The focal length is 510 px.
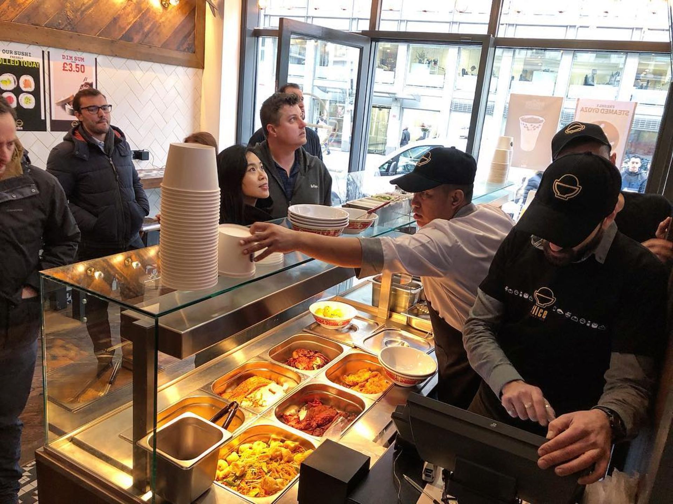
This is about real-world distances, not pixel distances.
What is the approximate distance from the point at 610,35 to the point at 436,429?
16.6 feet

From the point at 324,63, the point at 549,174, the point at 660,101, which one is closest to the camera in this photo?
the point at 549,174

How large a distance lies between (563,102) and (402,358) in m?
4.02

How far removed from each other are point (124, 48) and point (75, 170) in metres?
2.43

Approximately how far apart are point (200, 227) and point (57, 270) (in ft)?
1.58

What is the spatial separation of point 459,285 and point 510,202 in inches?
136

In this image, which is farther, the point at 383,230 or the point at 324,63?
the point at 324,63

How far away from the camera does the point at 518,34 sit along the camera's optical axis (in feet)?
17.1

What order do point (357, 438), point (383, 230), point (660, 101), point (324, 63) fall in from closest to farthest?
1. point (357, 438)
2. point (383, 230)
3. point (660, 101)
4. point (324, 63)

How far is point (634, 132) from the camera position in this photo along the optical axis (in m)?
4.84

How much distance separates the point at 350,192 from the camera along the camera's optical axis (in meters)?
3.61

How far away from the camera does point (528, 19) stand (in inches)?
202

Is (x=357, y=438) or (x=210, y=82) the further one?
(x=210, y=82)

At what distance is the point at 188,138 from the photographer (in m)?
3.27

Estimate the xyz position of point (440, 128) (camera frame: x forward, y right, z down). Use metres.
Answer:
(5.85, 1.18, -1.40)

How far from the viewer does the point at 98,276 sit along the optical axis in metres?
1.43

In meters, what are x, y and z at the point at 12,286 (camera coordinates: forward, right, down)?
(2.36, -1.49, 0.16)

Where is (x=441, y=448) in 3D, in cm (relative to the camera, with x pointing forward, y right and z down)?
(114, 23, 44)

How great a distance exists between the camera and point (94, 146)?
3592 mm

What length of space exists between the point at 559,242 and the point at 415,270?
21.9 inches

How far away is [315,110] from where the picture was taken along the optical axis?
5.83 m

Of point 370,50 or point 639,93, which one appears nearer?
point 639,93

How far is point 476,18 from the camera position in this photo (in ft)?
17.5
